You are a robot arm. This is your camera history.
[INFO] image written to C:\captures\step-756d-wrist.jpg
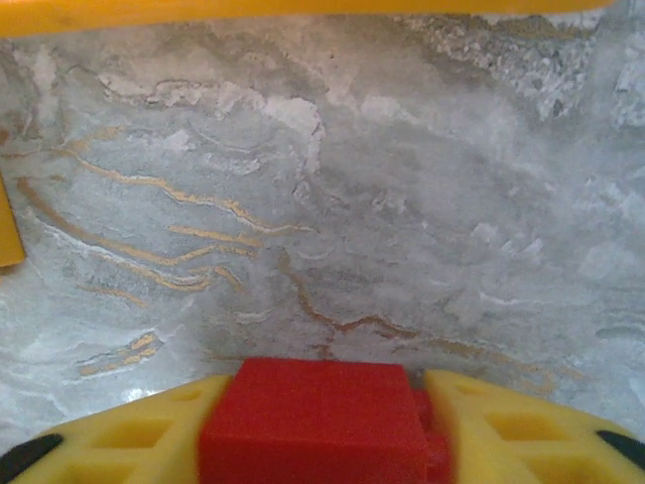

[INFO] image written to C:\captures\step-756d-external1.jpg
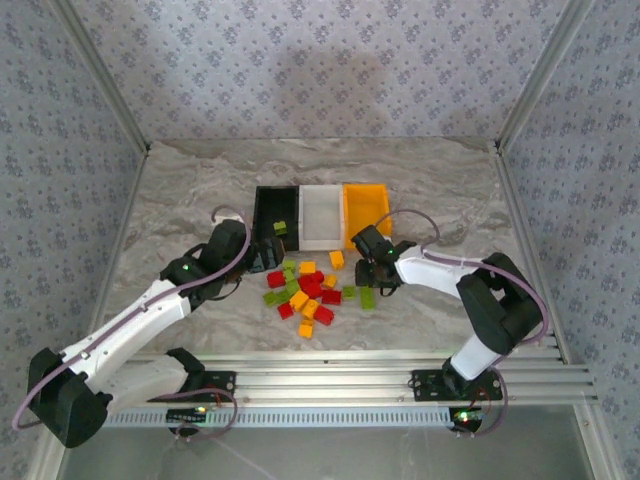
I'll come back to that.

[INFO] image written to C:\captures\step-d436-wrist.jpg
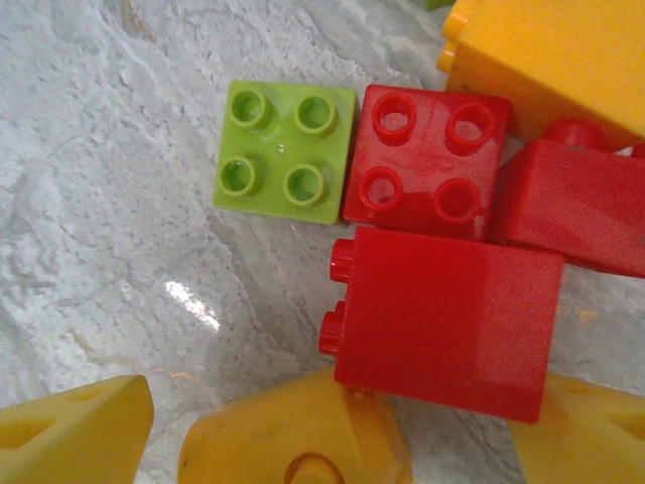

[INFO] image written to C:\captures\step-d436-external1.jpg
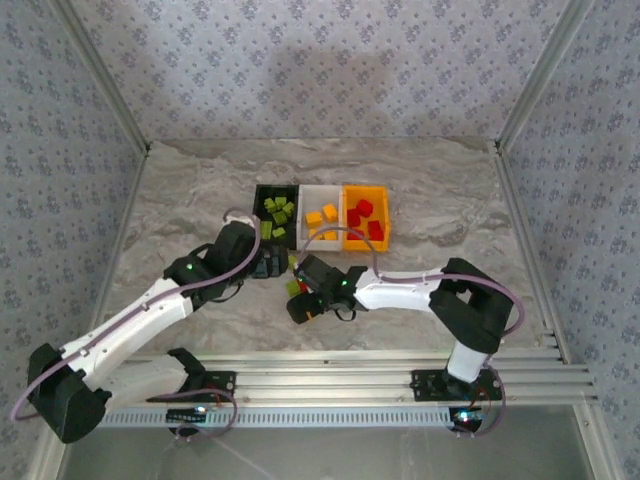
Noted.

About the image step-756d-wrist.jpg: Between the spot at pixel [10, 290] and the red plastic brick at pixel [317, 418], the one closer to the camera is the red plastic brick at pixel [317, 418].
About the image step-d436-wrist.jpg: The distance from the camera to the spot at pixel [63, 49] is 12.7 centimetres.
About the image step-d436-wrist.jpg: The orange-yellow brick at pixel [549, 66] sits 7.0 centimetres from the camera.
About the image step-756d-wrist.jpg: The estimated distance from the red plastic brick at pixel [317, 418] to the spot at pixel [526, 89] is 8.1 centimetres.
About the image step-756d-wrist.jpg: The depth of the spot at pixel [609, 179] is 8.6 centimetres.
